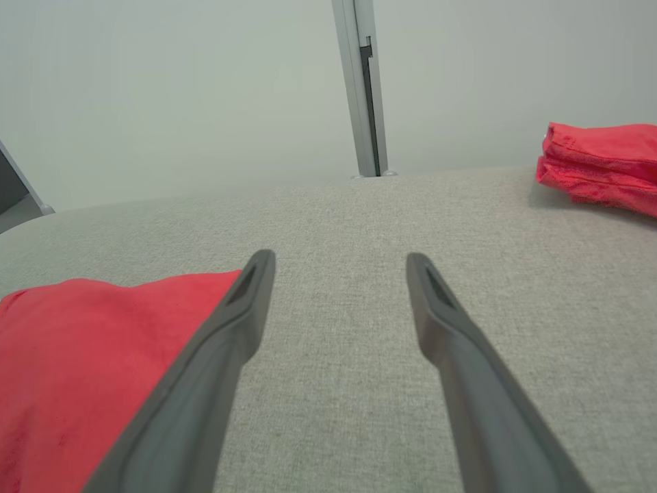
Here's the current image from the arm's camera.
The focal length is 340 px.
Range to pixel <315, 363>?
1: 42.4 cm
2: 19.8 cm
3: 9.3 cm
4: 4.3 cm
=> 2
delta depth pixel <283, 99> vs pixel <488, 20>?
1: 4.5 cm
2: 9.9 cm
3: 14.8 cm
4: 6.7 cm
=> 3
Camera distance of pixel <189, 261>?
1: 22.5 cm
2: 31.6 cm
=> 2
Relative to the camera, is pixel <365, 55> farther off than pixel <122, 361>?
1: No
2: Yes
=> 2
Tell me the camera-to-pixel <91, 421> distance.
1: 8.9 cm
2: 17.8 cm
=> 2
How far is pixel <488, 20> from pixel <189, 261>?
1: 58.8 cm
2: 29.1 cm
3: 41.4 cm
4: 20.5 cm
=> 1
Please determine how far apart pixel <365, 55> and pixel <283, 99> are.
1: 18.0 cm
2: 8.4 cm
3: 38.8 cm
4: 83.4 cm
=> 1
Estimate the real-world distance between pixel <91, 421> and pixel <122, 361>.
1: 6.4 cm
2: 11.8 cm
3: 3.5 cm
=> 3
